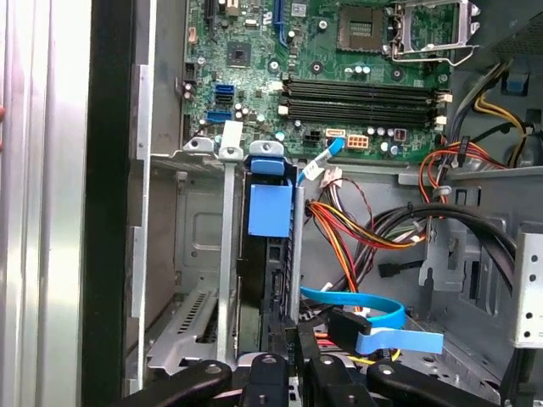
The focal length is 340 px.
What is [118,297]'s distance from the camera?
15.8 centimetres

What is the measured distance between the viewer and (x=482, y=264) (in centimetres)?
32.0

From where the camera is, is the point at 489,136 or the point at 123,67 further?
the point at 489,136

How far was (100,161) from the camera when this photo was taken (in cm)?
15.5

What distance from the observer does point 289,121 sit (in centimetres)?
31.0

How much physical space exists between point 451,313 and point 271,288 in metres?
0.199

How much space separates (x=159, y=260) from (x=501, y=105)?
352 mm

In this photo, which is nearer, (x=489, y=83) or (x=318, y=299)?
(x=318, y=299)

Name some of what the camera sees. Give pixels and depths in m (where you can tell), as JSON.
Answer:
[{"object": "blue flat cable", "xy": [376, 320]}, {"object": "disk", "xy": [271, 280], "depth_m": 0.181}]

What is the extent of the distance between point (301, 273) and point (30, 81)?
1.058ft

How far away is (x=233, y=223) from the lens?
0.178 meters

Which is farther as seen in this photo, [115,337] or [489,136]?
[489,136]

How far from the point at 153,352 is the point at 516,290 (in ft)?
0.669

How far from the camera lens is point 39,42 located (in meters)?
0.319

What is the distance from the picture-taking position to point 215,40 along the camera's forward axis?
30.2 cm

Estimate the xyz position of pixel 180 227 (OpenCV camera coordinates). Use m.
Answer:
(-0.089, 0.020, 0.328)

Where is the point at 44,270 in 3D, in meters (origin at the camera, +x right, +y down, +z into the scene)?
(-0.227, 0.063, 0.332)

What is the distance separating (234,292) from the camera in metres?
0.185
